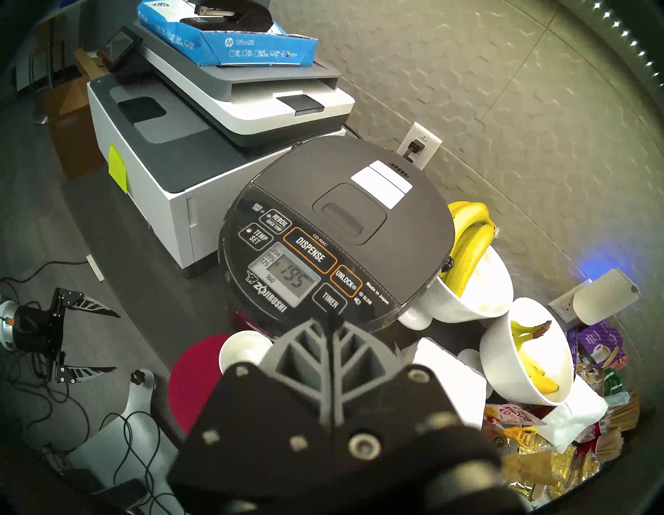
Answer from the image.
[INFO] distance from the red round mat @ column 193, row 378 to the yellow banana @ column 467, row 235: 0.542 m
